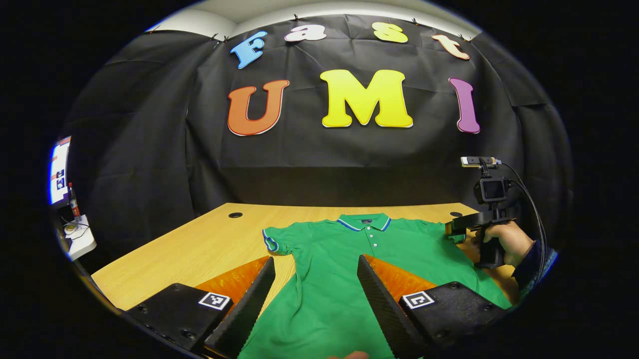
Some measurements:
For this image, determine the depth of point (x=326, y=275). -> 9.1in
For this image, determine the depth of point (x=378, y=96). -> 20.0in
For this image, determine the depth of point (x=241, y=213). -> 20.3in
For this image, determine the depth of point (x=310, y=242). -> 13.4in
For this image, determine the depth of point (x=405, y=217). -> 18.3in
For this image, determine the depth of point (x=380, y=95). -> 20.0in
